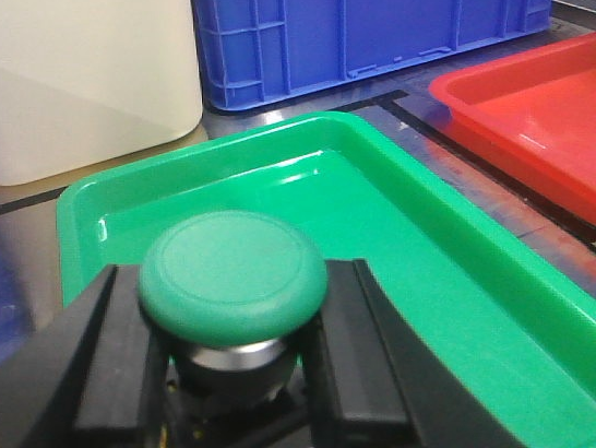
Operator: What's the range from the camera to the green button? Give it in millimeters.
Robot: It's about 106 millimetres away.
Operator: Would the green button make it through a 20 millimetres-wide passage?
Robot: no
